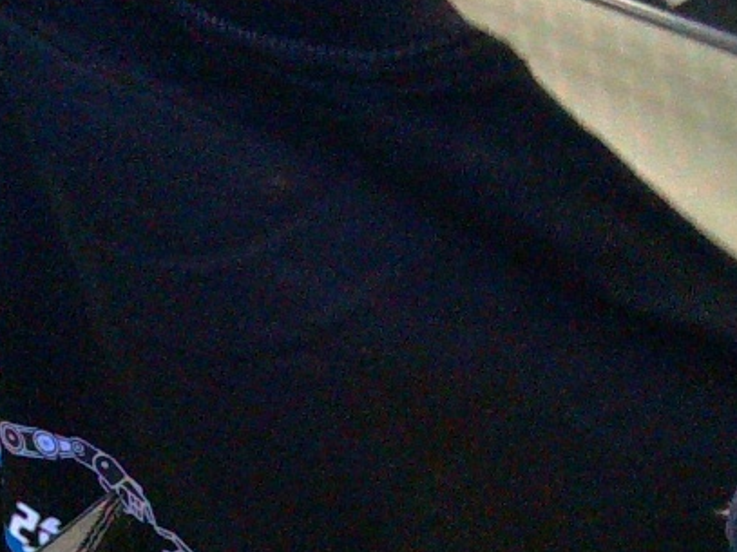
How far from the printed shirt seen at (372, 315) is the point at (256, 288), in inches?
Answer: 1.3
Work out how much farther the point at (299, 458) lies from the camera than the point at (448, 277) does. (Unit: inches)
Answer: 2.3
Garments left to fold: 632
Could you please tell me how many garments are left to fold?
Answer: 632 garments
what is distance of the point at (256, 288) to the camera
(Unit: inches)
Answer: 7.1
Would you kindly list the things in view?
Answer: Dark shirt, printed design, pale surface, metallic-looking edge
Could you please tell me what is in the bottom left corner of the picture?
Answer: Part of a printed chain-like design
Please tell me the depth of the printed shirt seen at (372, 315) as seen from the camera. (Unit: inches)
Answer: 6.6
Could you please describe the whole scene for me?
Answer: The photo is dim and grainy, and most of it is filled by dark fabric that looks like a shirt with a stitched neckline. Part of a printed design with chain-like links shows at the lower left. A pale surface with a metallic-looking edge is visible at the upper right.
